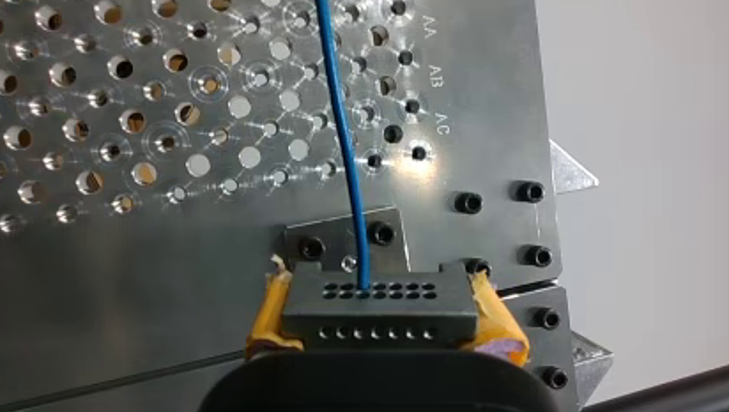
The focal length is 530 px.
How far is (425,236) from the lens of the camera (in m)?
0.23

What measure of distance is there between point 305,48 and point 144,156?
0.247 ft

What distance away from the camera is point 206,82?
8.21 inches

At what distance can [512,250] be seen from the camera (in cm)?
24.2

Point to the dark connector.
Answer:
(381, 296)

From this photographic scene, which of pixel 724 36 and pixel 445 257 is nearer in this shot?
pixel 445 257

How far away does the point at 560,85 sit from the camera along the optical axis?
28.2 cm

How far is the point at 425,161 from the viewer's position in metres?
0.23

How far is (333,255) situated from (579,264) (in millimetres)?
155

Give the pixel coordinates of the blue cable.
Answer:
[342,131]

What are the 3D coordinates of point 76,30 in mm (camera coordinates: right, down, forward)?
(-105, -64, 197)

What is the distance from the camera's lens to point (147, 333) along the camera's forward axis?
0.695 ft

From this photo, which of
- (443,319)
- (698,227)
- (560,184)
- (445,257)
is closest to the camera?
(443,319)

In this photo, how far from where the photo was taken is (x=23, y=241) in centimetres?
20.0

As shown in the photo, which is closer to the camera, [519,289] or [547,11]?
[519,289]

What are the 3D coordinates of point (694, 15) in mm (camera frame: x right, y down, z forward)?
(182, -105, 296)

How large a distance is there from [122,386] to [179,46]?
135mm

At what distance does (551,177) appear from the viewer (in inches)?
9.56

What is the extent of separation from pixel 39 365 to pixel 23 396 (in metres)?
0.01
